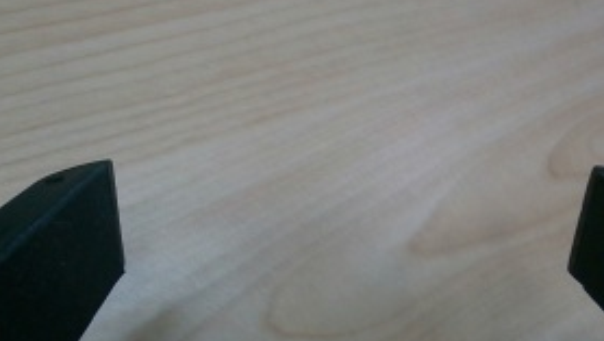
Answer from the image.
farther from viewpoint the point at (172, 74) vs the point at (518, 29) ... The point at (518, 29).
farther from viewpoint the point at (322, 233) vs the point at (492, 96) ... The point at (492, 96).
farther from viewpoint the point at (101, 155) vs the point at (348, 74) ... The point at (348, 74).
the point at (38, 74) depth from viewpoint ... 0.150 meters.
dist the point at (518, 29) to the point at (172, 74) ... 0.136 meters.
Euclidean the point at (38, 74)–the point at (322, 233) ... 0.104 meters.
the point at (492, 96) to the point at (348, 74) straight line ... 0.051 meters.
